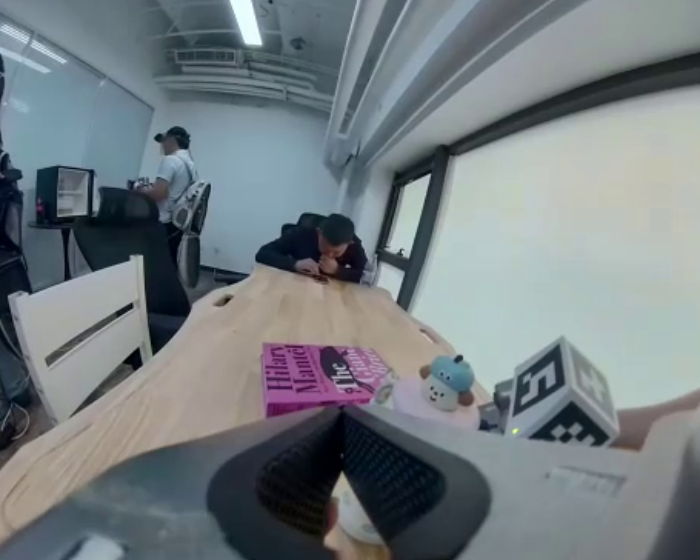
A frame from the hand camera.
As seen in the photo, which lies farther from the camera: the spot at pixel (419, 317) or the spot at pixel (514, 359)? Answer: the spot at pixel (419, 317)
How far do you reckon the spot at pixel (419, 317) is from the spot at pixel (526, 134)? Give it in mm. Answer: 1234mm
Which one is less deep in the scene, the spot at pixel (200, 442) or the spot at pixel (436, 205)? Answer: the spot at pixel (200, 442)
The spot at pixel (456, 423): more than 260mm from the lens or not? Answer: no
